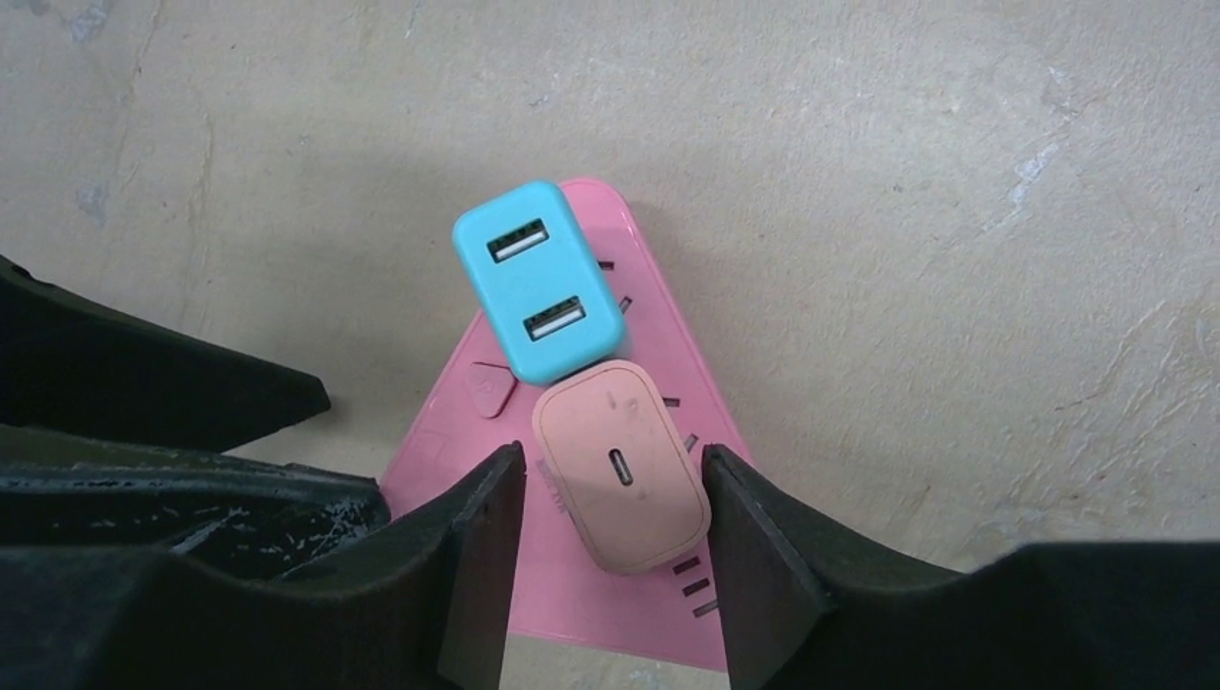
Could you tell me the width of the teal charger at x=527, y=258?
2.5 centimetres
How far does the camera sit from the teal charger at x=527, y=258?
12.7 centimetres
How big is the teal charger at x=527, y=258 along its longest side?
3.9 centimetres
